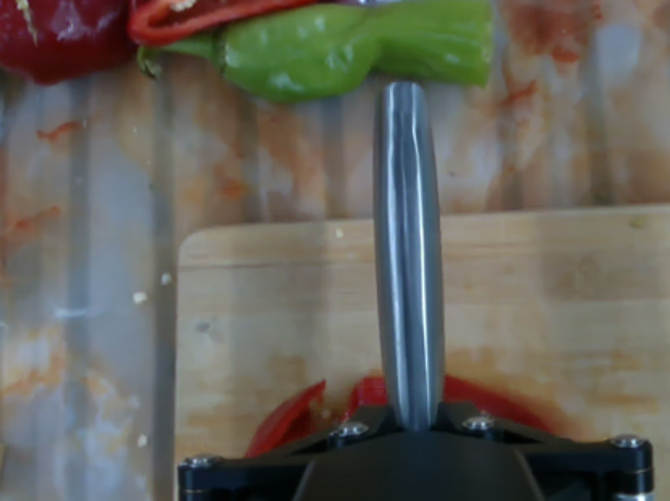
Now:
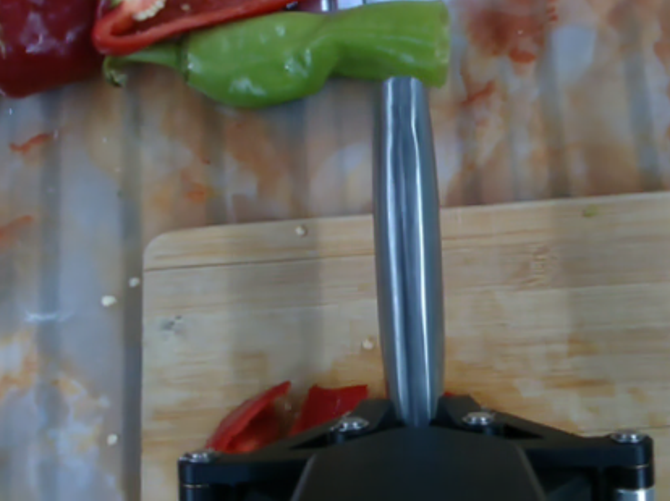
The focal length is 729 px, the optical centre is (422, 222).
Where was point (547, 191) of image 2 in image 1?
[589, 198]
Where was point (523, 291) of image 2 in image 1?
[565, 301]
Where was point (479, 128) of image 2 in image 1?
[520, 129]
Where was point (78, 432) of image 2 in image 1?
[107, 432]
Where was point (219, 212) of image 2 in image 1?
[254, 209]
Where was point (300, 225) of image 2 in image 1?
[339, 226]
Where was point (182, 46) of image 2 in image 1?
[218, 37]
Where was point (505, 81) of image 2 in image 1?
[548, 81]
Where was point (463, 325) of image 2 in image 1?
[504, 334]
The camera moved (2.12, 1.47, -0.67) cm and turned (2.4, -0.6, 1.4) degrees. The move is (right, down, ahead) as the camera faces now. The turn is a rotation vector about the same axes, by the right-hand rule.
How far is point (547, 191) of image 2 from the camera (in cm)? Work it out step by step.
Same point in image 1: (589, 198)
Lens distortion: small
Corrected for the turn = (589, 198) rotated by (-2.4, 0.6, -1.4) degrees = (597, 224)
Disparity in x = 597 - 547 = 50 px
Pixels from centre = 597 - 422 = 175 px
Depth = (focal length · move right - pixels from centre · move ahead) / disparity = (729 · 2.12 - 175 · (-0.67)) / 50 = (1545.48 - (-117.25)) / 50 = 1662.73 / 50 = 33.3 cm
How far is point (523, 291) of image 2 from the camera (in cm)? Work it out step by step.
Same point in image 1: (565, 301)
Lens distortion: small
Corrected for the turn = (565, 301) rotated by (-2.4, 0.6, -1.4) degrees = (576, 329)
Disparity in x = 576 - 523 = 53 px
Pixels from centre = 576 - 422 = 154 px
Depth = (focal length · move right - pixels from centre · move ahead) / disparity = (729 · 2.12 - 154 · (-0.67)) / 53 = (1545.48 - (-103.18)) / 53 = 1648.66 / 53 = 31.1 cm
